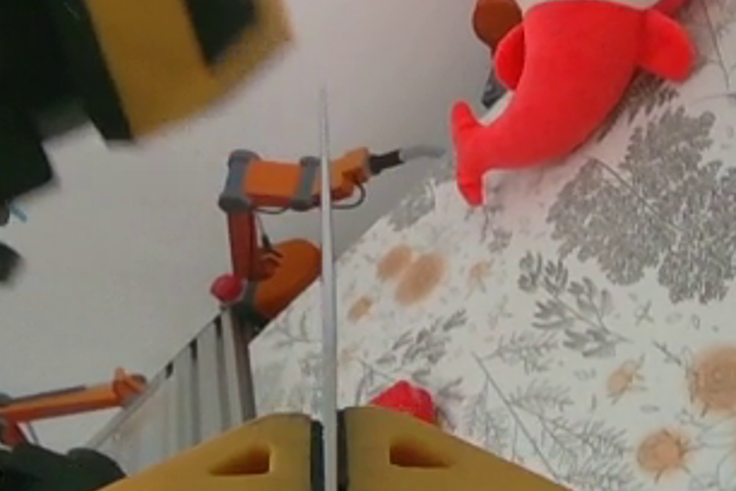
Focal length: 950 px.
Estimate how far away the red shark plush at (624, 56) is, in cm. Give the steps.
Physical span ≈ 9.8 cm
Edge pixels: (523, 22), (684, 77)
Span in pixels = √((684 − 523)² + (77 − 22)²) = 170 px
Depth = focal length × physical span ÷ span in pixels = 950 × 9.8 ÷ 170 = 54.8 cm
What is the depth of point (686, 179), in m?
0.478
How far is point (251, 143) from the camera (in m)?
0.751
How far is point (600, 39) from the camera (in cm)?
54.2
